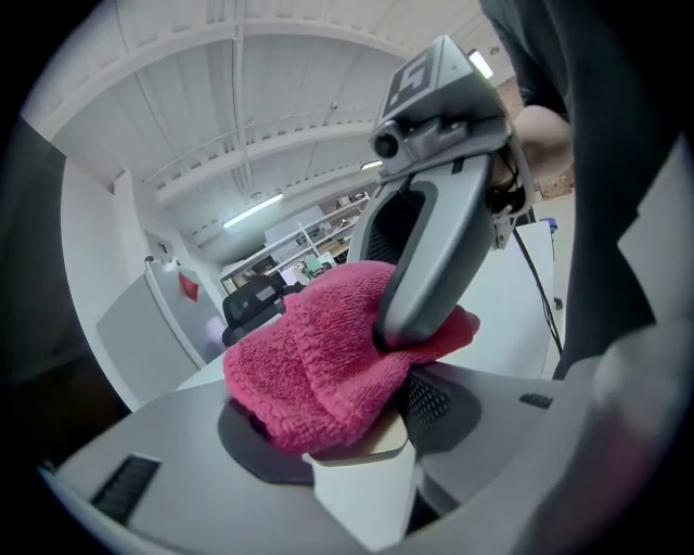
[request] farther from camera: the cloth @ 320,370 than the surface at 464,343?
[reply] No.
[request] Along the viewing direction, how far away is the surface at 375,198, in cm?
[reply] About 13.2 centimetres.
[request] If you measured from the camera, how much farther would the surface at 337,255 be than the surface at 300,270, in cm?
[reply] About 187.7 centimetres.
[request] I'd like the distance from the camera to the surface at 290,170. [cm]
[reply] About 277.1 centimetres.
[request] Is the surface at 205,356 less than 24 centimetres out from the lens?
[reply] No.
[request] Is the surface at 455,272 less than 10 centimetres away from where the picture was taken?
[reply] Yes.
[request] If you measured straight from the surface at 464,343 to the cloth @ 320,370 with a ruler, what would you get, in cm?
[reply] About 9.6 centimetres.
